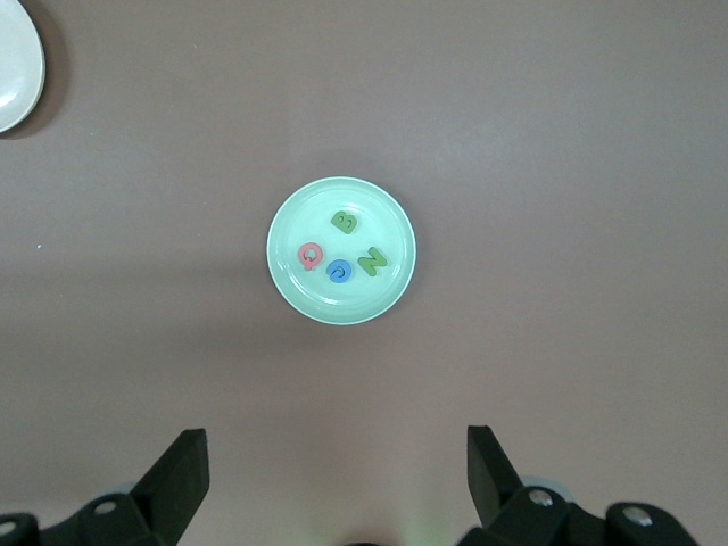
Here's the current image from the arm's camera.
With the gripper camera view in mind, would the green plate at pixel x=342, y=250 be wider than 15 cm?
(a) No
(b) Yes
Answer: (b) Yes
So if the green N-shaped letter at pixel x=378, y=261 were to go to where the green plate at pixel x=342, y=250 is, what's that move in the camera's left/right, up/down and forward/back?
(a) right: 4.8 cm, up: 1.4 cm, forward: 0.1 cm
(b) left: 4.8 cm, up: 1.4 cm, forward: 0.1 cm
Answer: (b) left: 4.8 cm, up: 1.4 cm, forward: 0.1 cm
